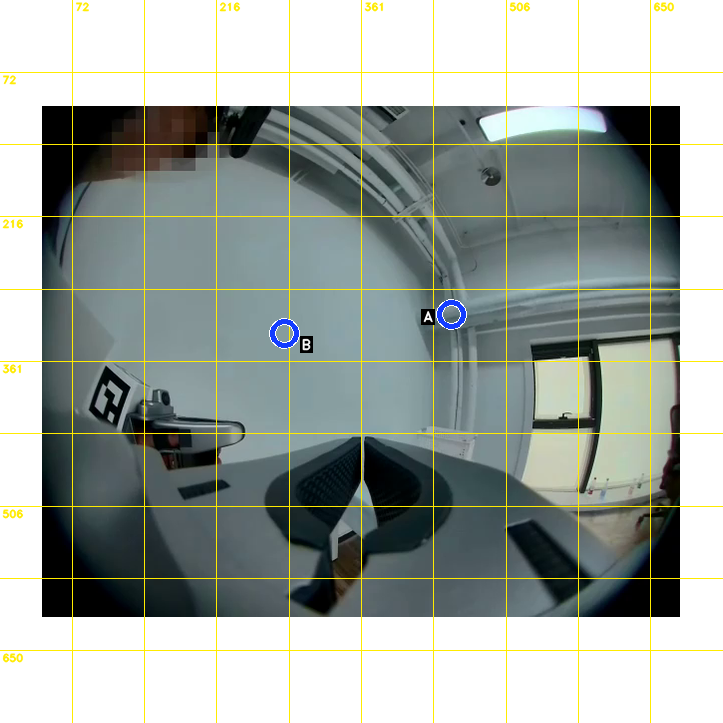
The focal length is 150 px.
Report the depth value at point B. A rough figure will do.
0.70 m
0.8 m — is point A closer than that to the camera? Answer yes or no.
no
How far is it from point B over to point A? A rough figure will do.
1.46 m
